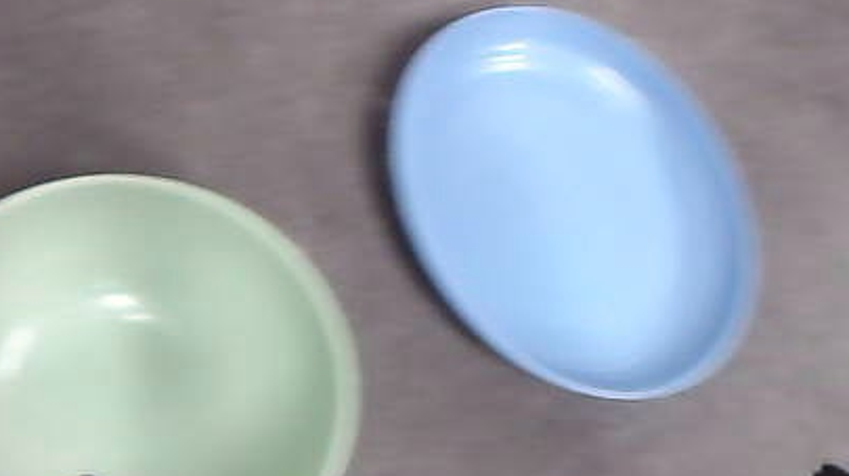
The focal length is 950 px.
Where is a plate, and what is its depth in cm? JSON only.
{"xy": [573, 196], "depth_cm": 46.6}
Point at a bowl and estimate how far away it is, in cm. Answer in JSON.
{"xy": [122, 384], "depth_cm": 34.7}
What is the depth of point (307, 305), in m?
0.34
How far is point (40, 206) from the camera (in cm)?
30.4
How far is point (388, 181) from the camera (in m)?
0.43
